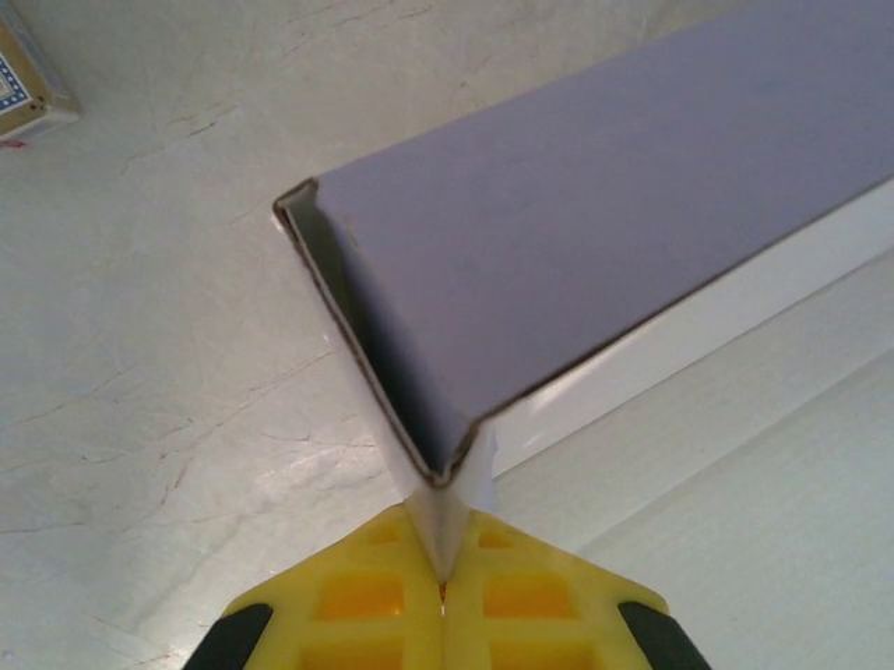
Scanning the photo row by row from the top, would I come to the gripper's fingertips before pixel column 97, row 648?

yes

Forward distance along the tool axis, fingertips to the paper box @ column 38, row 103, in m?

0.081

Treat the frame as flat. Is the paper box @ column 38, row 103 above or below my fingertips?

above

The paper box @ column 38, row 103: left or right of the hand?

left

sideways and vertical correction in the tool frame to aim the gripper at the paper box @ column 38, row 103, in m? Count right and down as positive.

[-0.102, -0.065]

